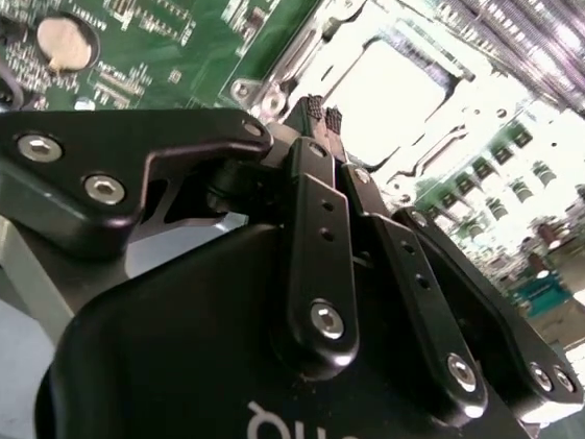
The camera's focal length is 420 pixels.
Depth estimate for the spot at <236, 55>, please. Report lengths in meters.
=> 0.161
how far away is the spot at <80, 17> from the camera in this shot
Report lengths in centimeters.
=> 15.2
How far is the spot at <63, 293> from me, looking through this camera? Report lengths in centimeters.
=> 6.7
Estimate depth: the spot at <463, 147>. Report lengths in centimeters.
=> 18.4
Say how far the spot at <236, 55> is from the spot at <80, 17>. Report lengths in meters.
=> 0.060
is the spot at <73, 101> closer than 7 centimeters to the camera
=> no
